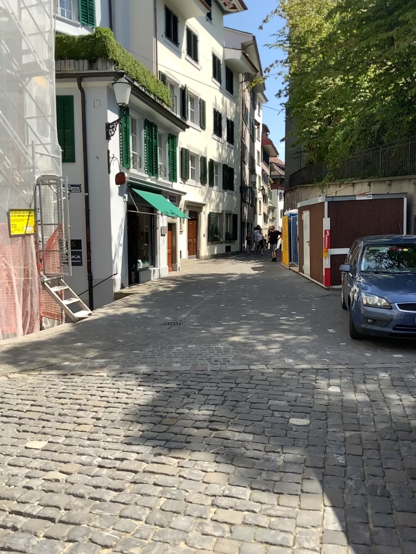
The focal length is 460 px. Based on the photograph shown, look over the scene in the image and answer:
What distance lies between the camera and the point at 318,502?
265cm

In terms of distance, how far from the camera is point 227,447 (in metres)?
3.35

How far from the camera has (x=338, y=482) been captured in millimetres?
2857

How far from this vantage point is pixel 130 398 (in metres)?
4.46

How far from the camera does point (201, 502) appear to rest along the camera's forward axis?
267cm

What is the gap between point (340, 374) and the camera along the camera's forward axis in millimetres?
4996

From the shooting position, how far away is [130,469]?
10.0ft

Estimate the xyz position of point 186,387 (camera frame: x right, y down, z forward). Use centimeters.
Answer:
(-23, 115, 472)

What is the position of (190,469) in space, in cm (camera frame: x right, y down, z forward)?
(-12, 128, 304)

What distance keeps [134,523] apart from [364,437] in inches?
74.1

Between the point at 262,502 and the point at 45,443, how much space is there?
176cm

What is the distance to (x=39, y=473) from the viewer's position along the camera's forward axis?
120 inches

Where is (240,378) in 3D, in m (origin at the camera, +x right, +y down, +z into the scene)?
(0.34, 1.11, 4.95)

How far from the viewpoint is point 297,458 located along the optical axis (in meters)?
3.17
